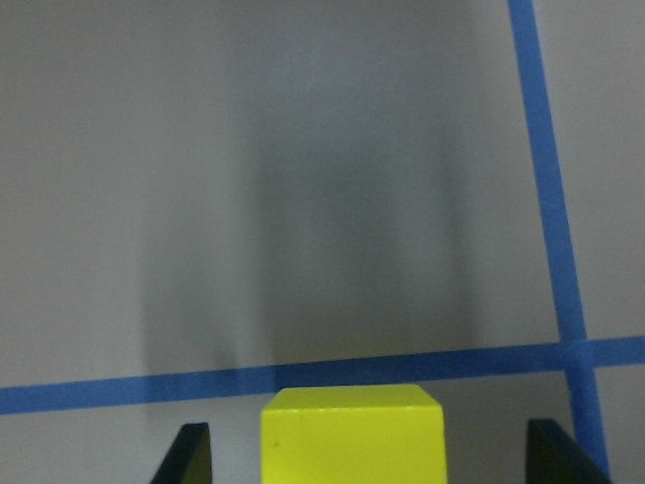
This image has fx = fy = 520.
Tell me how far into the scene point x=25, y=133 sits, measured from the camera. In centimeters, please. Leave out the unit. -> 21.3
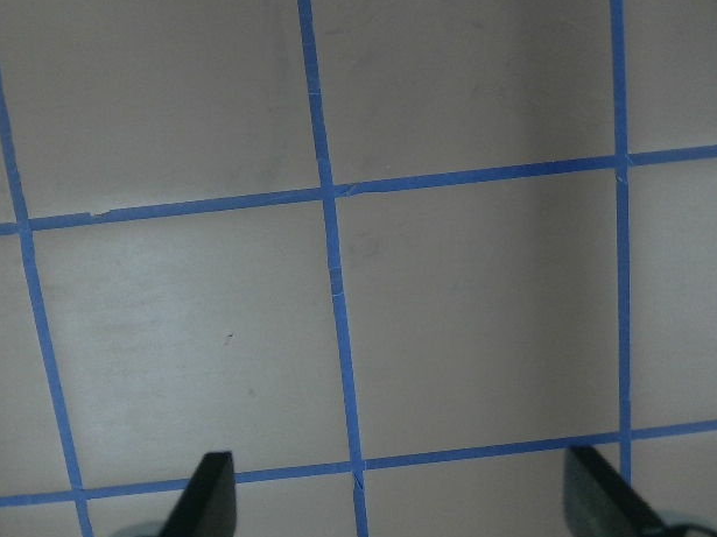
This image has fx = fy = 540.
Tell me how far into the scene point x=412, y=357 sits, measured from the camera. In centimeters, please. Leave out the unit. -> 46.7
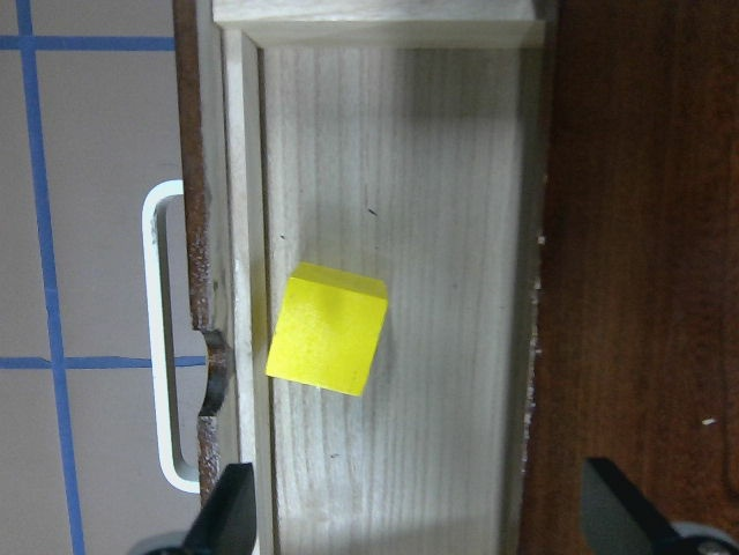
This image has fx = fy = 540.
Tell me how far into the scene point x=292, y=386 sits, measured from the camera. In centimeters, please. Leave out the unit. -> 29.1
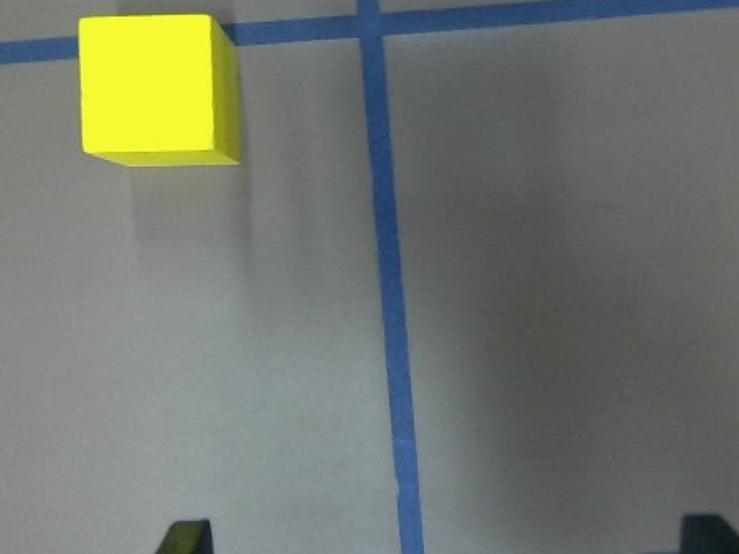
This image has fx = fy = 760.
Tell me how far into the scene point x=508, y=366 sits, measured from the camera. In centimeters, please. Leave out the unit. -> 33.2
